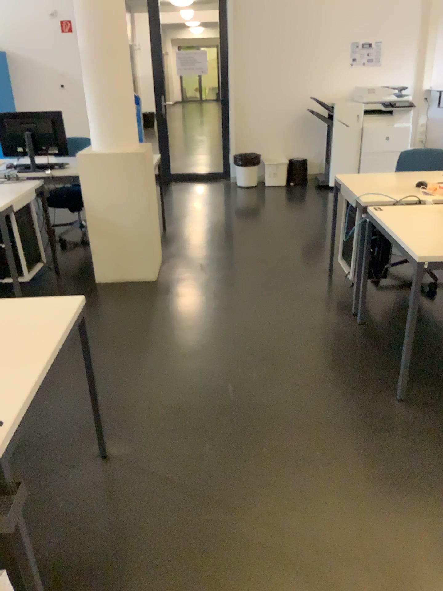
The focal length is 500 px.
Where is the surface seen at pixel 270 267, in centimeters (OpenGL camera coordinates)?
(39, 17, -395)

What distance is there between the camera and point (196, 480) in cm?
192

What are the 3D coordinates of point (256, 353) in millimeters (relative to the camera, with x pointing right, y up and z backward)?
(199, -359, -2770)

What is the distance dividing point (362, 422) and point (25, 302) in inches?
58.9

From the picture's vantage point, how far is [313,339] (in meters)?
2.89

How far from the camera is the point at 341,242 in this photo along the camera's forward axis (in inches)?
137

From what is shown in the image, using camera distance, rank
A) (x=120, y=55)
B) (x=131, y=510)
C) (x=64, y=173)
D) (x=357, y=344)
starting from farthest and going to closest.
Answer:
(x=64, y=173), (x=120, y=55), (x=357, y=344), (x=131, y=510)

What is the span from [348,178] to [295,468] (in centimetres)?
213

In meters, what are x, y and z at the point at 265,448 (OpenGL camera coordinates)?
(0.19, -0.67, -2.07)

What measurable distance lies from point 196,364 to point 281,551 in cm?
119

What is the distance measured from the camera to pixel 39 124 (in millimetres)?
4035

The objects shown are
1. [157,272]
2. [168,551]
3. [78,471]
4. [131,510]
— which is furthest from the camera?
[157,272]

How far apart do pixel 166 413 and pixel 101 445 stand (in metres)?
0.33

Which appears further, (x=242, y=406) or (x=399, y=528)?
(x=242, y=406)

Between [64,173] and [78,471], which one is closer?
[78,471]

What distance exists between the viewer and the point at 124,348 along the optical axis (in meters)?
2.85

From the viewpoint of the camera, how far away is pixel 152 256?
3.73 m

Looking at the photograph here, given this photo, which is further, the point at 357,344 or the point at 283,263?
the point at 283,263

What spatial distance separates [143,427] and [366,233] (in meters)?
1.62

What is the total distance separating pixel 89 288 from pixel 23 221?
66cm

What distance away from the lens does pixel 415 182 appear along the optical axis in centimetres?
323

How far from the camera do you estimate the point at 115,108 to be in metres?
3.37

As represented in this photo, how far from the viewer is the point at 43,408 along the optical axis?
238 cm
